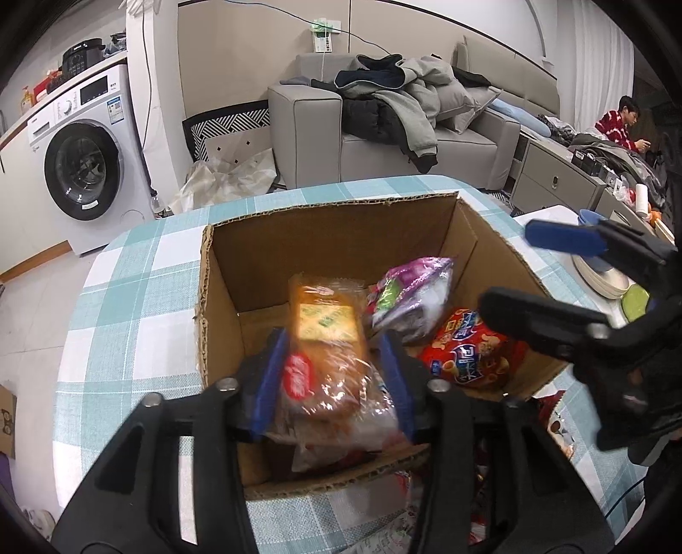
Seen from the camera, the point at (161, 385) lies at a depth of 20.3 centimeters.
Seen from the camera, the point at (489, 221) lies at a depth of 42.5 centimeters.
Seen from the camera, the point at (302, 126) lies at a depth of 92.0 centimeters.
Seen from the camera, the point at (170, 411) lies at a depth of 6.1 centimeters.
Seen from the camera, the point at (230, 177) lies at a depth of 167.9 centimeters.
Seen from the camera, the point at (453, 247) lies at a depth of 25.0 centimeters.
